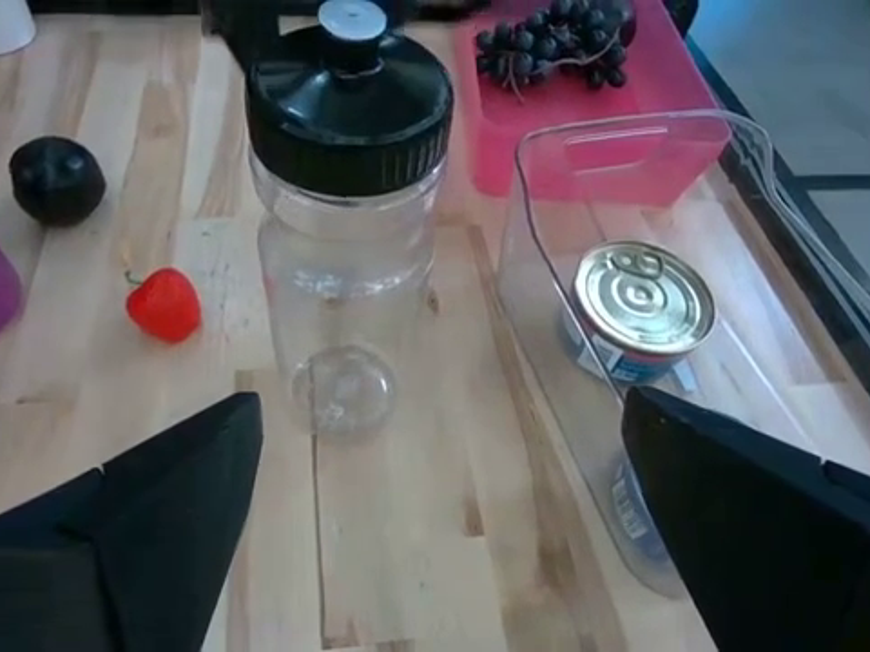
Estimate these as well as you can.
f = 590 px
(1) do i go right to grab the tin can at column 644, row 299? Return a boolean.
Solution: true
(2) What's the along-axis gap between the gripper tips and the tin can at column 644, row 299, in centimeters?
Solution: About 24.1 centimeters.
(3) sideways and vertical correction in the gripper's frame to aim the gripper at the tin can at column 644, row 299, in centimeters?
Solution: Go 13.6 centimeters right and 5.7 centimeters down.
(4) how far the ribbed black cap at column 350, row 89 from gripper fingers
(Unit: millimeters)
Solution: I estimate 133 millimeters.
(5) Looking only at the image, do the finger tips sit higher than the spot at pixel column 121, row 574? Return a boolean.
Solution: True.
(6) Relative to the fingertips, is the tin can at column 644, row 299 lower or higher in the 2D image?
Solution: In the 2D image, the tin can at column 644, row 299 appears higher than the fingertips.
